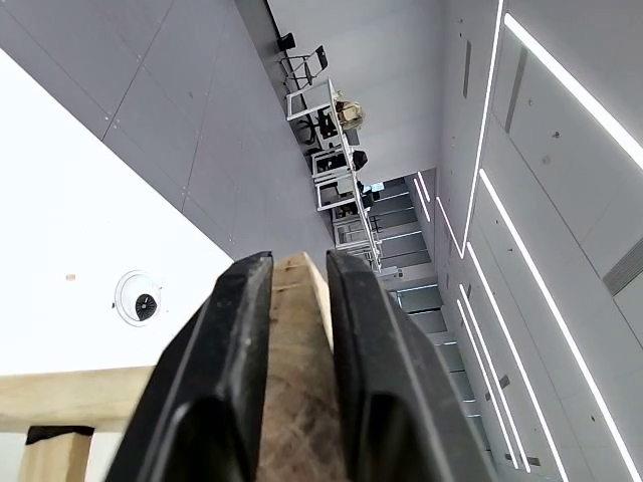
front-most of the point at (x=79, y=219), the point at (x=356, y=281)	point at (x=356, y=281)
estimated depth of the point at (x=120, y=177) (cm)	39
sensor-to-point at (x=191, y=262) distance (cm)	48
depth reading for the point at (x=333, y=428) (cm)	6
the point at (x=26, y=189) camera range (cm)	28
